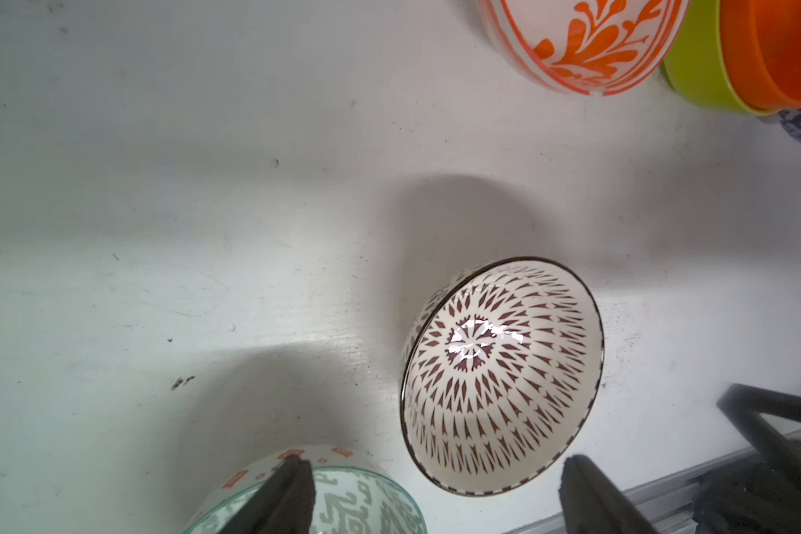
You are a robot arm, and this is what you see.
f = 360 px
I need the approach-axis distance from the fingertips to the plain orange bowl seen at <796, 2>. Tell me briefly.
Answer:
21.8 cm ahead.
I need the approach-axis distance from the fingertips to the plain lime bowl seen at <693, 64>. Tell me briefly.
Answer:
18.1 cm ahead.
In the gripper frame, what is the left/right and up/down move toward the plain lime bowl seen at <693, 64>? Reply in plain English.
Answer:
15.2 cm to the right and 9.4 cm up, then it's aligned.
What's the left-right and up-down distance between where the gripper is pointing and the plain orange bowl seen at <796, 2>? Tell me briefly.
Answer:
That's 23.1 cm to the right and 12.8 cm up.
